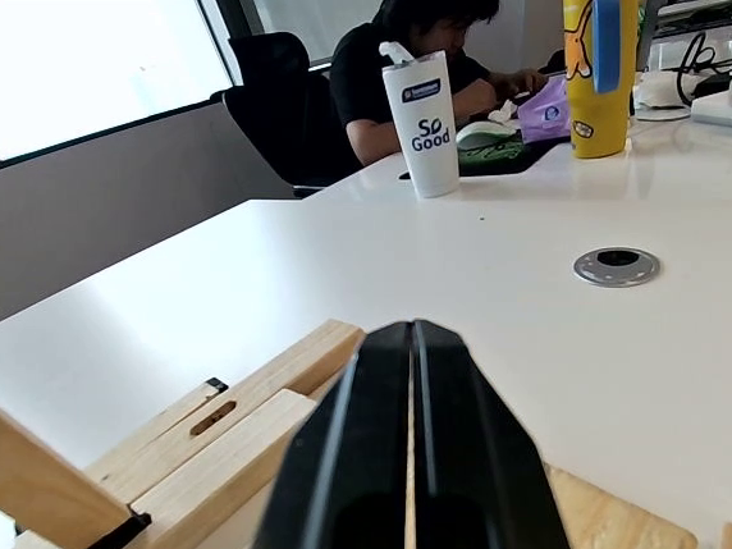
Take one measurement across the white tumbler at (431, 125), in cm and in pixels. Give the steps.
True size ≈ 7.5 cm
Endpoints: (398, 134), (453, 120)
Size in pixels = √((453 − 398)² + (134 − 120)²) = 57 px
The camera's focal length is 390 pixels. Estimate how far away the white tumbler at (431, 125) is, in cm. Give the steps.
Depth = focal length × true size ÷ size in pixels = 390 × 7.5 ÷ 57 = 51.3 cm
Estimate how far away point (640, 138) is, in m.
0.56
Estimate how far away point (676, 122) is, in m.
0.58
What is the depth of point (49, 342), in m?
0.44
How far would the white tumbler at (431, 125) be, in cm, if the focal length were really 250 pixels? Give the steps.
Depth = focal length × true size ÷ size in pixels = 250 × 7.5 ÷ 57 = 32.9 cm
